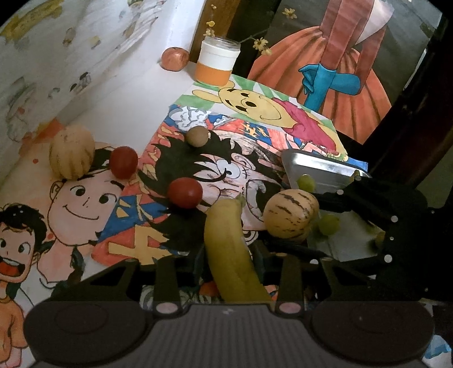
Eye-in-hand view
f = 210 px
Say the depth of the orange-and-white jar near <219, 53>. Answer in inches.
~14 in
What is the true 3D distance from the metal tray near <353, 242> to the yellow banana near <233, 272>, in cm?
~19 cm
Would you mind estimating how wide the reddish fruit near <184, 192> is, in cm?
~3 cm
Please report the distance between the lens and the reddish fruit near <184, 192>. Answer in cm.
~18 cm
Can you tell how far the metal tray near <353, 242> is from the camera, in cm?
~24 cm
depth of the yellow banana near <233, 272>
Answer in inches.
~5 in
